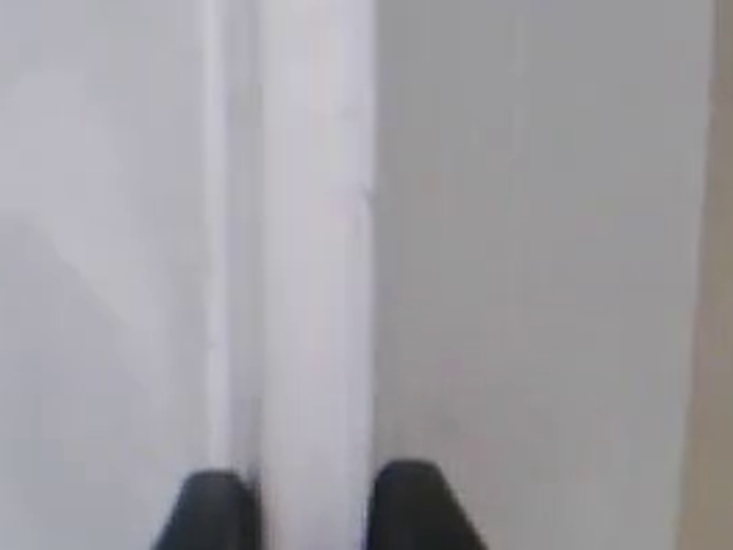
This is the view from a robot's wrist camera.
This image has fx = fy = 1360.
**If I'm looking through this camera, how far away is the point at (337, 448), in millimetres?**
109 millimetres, roughly.

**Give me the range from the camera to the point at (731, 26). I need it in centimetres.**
Looks like 23.2 centimetres.

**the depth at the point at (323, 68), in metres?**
0.111 metres, roughly.

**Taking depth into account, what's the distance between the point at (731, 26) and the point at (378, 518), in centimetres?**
The distance is about 15.1 centimetres.

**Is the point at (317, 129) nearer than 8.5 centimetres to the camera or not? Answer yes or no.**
no

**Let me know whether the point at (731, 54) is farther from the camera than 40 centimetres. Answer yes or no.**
no

